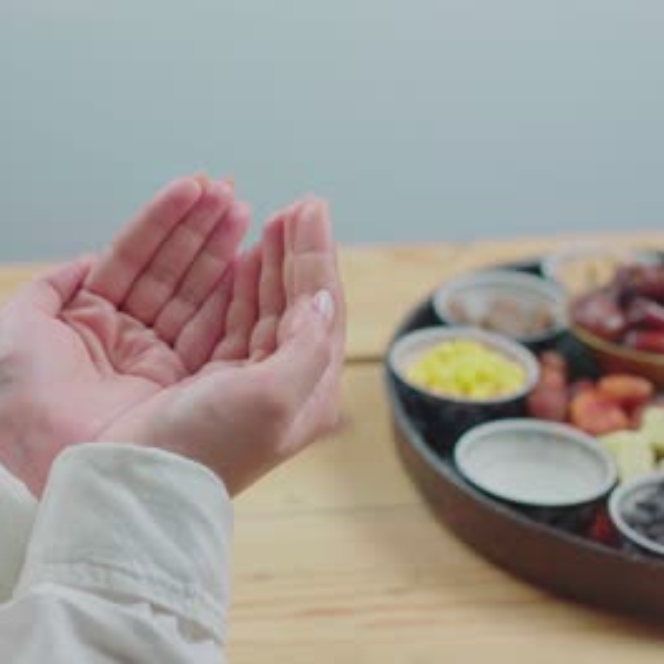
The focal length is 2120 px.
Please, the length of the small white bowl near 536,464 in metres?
Approx. 0.10m.

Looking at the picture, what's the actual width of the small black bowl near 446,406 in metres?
Approx. 0.08m.

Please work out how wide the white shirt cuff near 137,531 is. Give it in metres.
Approx. 0.09m.

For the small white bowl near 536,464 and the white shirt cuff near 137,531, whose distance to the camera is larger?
The small white bowl.

